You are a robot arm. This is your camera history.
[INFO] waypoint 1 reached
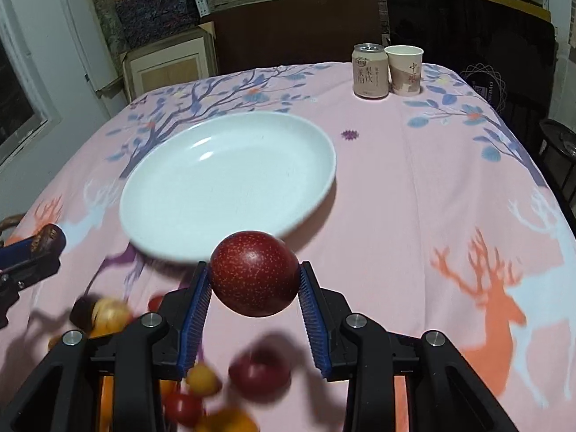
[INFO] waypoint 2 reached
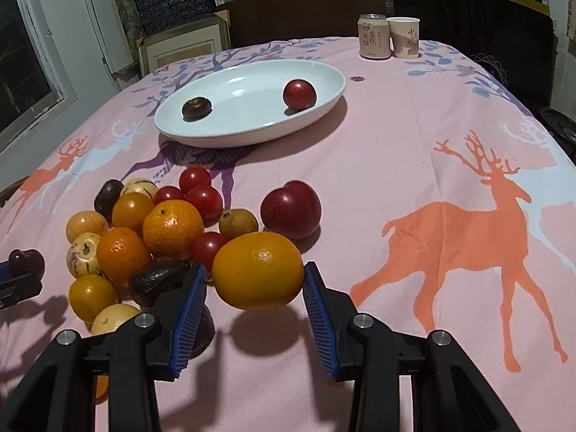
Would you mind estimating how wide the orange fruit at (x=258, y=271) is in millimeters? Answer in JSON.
{"value_mm": 40}
